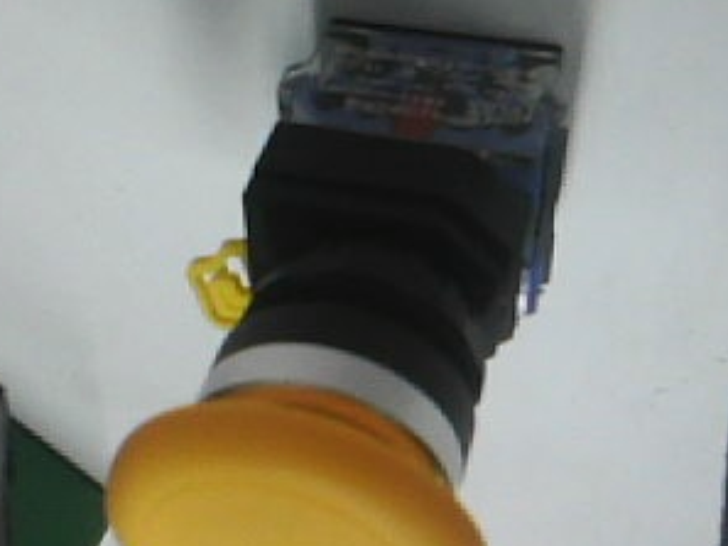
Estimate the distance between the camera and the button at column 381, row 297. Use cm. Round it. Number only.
12

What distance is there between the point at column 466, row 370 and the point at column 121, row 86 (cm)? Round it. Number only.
8

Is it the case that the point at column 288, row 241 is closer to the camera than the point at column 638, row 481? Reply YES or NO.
YES.

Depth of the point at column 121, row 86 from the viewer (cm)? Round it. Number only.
18

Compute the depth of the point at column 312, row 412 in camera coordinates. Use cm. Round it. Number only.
10

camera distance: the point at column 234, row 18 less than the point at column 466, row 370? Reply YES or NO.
NO.

